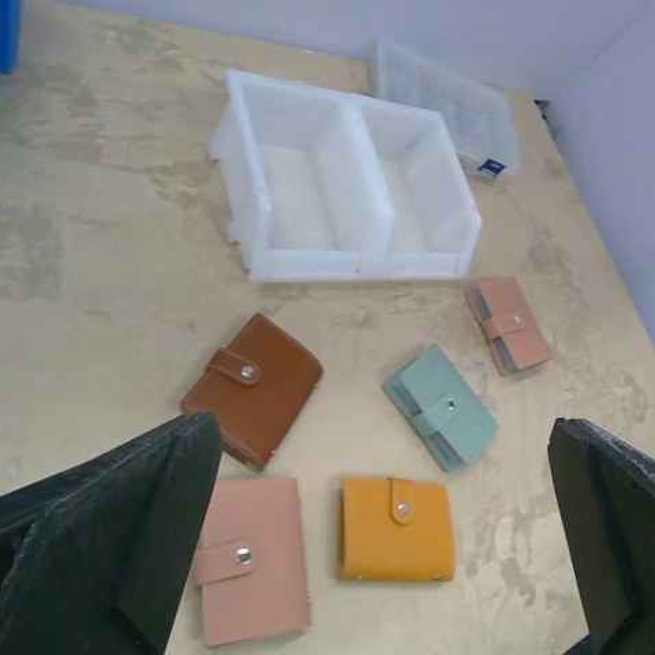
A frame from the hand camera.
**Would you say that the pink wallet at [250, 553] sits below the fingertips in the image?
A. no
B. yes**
B

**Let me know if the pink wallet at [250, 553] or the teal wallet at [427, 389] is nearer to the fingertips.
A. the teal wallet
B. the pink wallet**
B

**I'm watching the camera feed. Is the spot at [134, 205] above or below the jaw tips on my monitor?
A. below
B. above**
B

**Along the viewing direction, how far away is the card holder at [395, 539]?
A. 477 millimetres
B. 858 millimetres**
A

